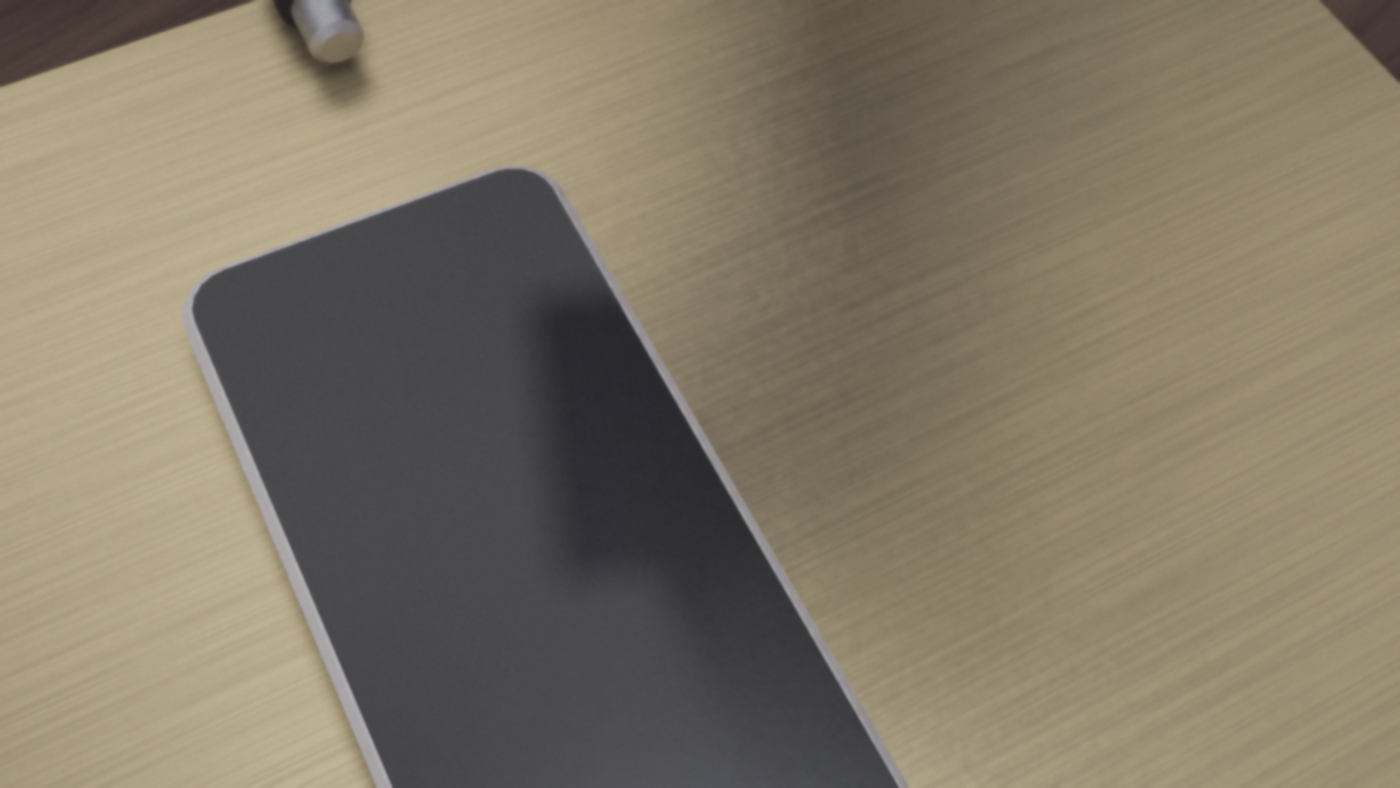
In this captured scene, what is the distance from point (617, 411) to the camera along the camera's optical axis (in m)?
0.288

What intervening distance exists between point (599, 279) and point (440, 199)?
35 millimetres

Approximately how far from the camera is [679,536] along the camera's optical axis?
0.907 feet

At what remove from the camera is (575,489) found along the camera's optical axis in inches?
11.03

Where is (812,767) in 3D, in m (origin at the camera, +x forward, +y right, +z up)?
(0.257, 0.017, -0.058)

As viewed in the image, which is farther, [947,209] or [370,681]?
[947,209]

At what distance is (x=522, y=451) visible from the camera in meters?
0.283

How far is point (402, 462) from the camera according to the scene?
11.07 inches

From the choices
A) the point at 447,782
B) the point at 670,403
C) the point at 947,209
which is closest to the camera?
the point at 447,782

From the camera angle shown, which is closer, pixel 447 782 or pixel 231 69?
pixel 447 782

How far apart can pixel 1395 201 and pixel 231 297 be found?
22.5cm

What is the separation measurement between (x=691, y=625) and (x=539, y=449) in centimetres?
4.1

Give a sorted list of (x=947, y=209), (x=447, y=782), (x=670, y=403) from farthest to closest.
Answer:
(x=947, y=209)
(x=670, y=403)
(x=447, y=782)

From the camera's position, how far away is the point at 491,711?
0.851 feet

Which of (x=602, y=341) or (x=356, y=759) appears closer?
(x=356, y=759)

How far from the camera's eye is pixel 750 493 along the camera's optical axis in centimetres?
29.0

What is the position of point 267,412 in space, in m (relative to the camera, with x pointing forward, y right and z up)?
(0.285, -0.074, -0.003)

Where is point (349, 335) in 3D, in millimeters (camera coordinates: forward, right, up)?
(294, -62, 10)

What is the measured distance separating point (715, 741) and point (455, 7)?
0.169m

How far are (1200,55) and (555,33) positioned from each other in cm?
13.5

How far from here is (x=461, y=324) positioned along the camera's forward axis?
0.971ft

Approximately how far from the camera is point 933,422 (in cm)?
29.9

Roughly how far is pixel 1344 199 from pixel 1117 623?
0.355 feet
